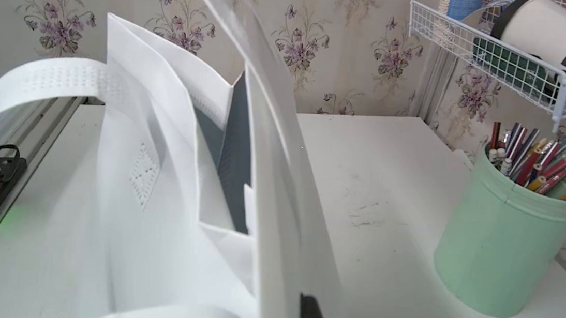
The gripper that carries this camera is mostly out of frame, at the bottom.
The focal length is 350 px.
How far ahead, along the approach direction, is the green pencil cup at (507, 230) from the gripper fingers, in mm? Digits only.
203
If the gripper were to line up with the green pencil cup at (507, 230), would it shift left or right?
right
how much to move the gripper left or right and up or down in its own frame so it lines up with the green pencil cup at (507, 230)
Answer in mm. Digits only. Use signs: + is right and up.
[220, -163]
